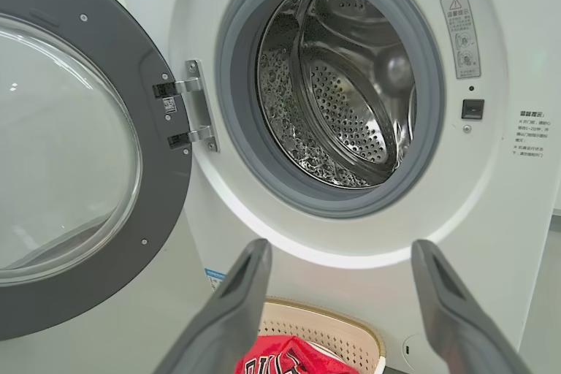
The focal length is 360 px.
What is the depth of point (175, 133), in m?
0.481
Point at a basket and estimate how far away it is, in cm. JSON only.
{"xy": [325, 328], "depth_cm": 55.2}
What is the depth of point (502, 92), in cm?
32.4
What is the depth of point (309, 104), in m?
0.801
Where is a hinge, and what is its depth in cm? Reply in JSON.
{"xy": [192, 85], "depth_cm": 48.3}
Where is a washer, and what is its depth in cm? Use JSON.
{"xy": [348, 116], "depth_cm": 78.0}
